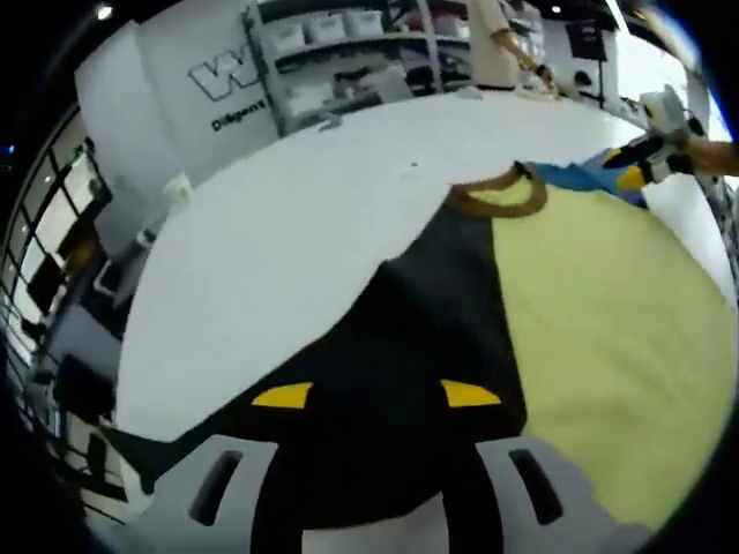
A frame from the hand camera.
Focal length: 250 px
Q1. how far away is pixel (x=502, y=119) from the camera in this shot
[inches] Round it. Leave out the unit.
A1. 19

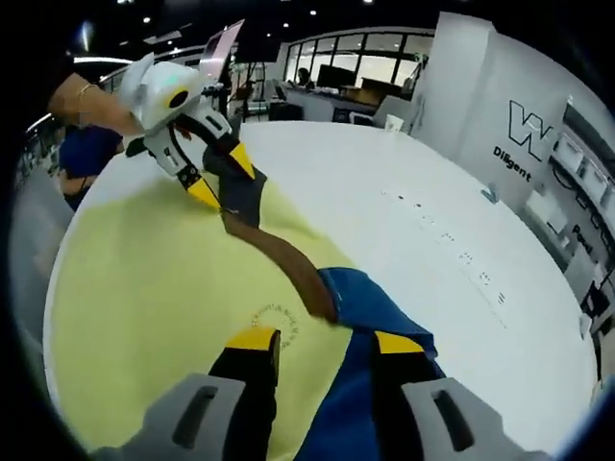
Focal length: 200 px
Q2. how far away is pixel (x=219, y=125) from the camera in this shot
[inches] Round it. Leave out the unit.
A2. 8

